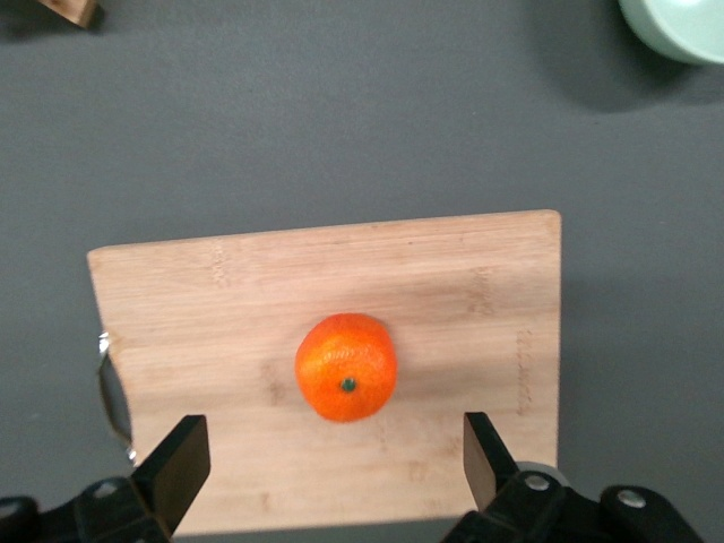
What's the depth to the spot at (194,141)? 304 mm.
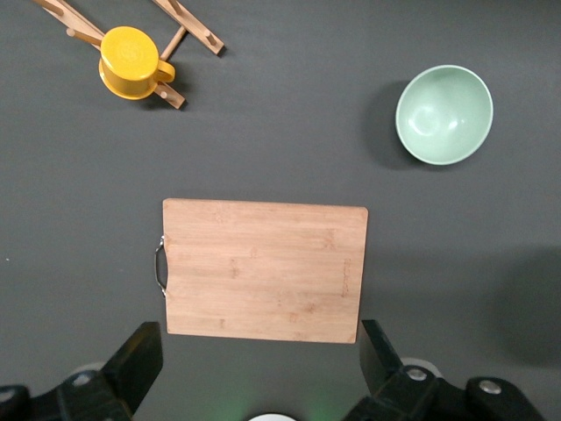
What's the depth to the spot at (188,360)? 619 mm.
